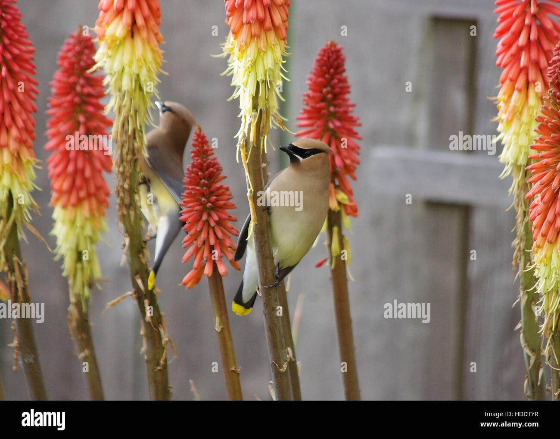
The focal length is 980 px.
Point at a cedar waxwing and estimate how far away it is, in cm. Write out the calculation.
Location: (165, 177)
Edge pixels: (151, 287), (172, 102)
Size in pixels = sqrt((172 - 151)**2 + (287 - 102)**2) = 186 px
Real size ~ 14.8 cm
Distance from the camera = focal length * real size / size in pixels = 980 * 14.8 / 186 = 78.0 cm
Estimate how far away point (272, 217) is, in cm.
75.2
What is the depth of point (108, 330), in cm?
86.1
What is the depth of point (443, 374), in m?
0.88
